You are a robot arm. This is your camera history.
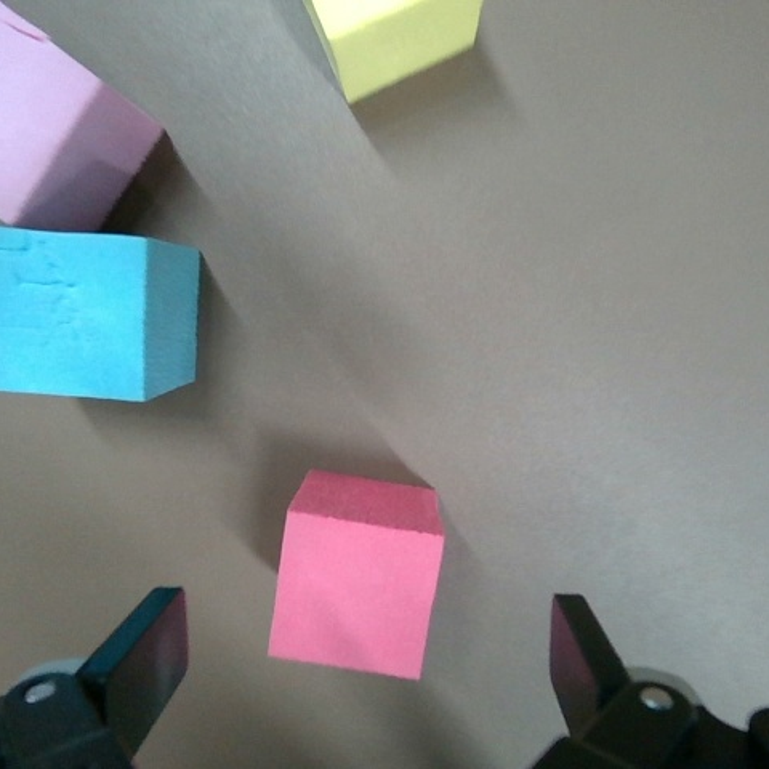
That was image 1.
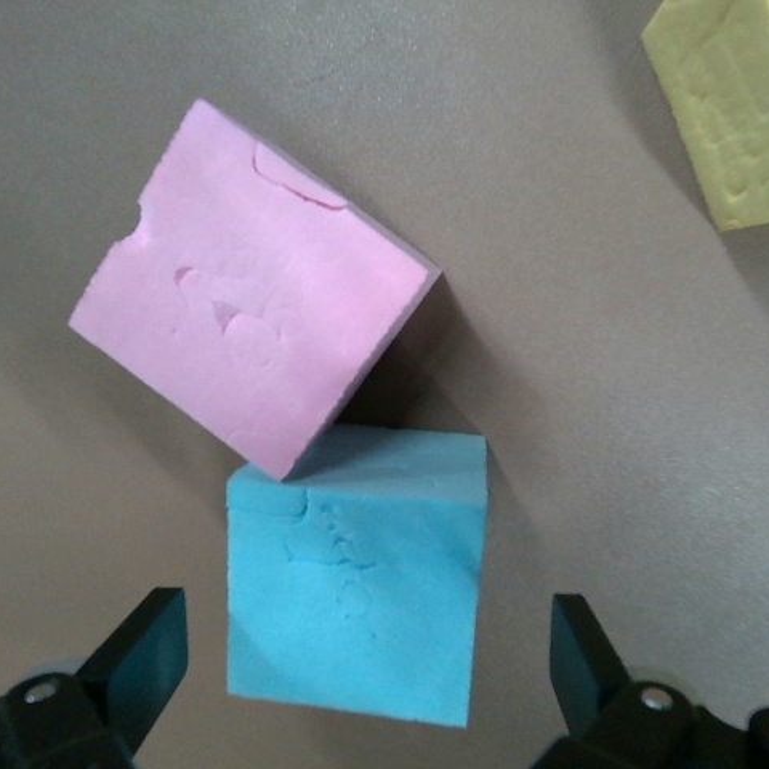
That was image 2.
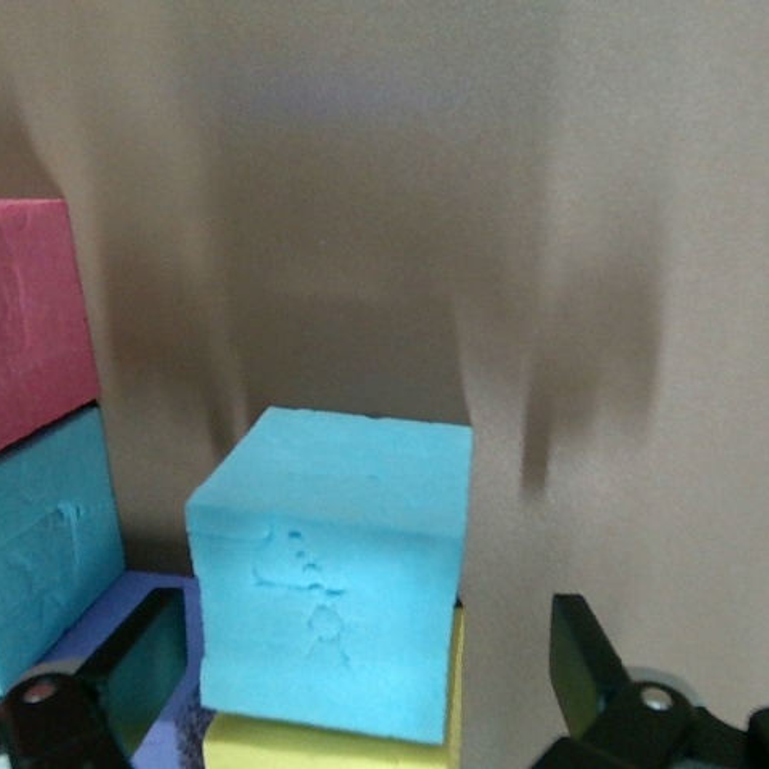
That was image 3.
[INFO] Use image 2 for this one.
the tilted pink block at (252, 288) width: 2.4in
